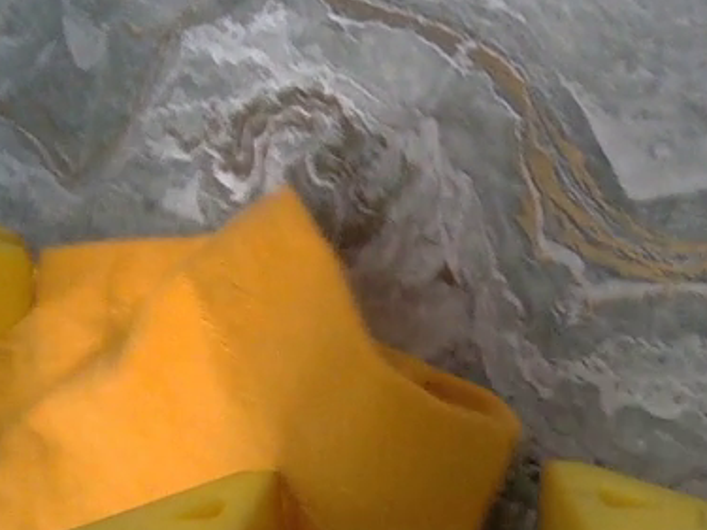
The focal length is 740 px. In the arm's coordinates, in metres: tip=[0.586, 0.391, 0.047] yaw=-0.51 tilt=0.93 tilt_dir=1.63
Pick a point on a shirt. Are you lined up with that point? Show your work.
Shirt: pixel (234, 395)
Where the gripper would land if it went straight down: (412, 502)
Error right in the image ≈ -0.022 m
Error up in the image ≈ 0.014 m
Image right, in the arm's axes = (cos(yaw), sin(yaw)) = (cos(-0.51), sin(-0.51)) = (0.873, -0.488)
Image up, in the arm's axes = (-sin(yaw), cos(yaw)) = (0.488, 0.873)
Move = error right · image right + error up · image up = -0.022 · (0.873, -0.488) + 0.014 · (0.488, 0.873) = (-0.012, 0.023) m
Target = tip + move = (0.586, 0.391) + (-0.012, 0.023) = (0.574, 0.414) m
Distance to move = √((-0.012)² + 0.023²) = 0.026 m
Lined up (within 0.02 m)? 0.026 ≥ 0.02, so no
